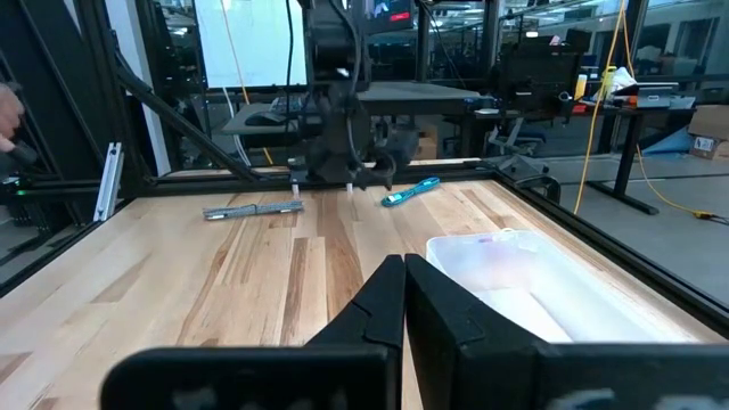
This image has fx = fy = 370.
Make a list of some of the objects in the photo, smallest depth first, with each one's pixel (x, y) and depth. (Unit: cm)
1. clear plastic bin: [522, 276]; 41.4 cm
2. gray metal tool: [222, 213]; 60.5 cm
3. gray metal tool: [111, 180]; 63.9 cm
4. black computer mouse: [261, 119]; 106.9 cm
5. yellow bottle: [580, 88]; 238.7 cm
6. whiteboard: [259, 29]; 263.2 cm
7. black office chair: [521, 146]; 356.7 cm

